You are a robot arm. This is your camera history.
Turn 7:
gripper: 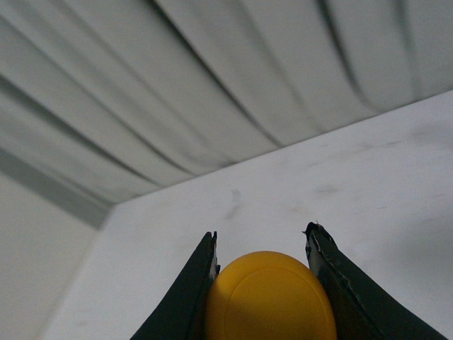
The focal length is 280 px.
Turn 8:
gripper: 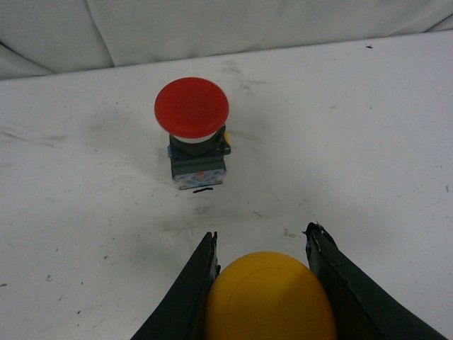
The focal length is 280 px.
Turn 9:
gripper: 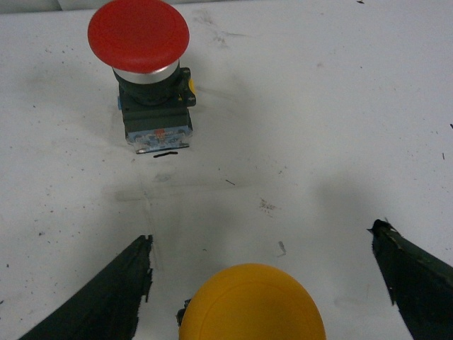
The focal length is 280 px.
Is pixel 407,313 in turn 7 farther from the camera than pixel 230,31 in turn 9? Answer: nope
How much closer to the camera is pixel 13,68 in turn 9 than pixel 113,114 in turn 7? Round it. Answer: 13 in
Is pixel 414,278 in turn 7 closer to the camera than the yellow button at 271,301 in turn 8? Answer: nope
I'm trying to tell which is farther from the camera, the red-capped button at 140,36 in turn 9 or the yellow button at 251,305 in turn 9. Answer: the red-capped button
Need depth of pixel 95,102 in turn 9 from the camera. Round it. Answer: about 7 in
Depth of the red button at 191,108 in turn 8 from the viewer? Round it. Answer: about 6 in
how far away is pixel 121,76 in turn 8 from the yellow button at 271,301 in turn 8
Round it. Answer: about 9 in
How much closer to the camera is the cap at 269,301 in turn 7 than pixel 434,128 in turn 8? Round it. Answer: 7 in
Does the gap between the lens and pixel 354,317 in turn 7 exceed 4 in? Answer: nope
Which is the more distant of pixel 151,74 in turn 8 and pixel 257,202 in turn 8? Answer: pixel 151,74 in turn 8
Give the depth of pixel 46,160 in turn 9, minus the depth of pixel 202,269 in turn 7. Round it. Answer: 3 in
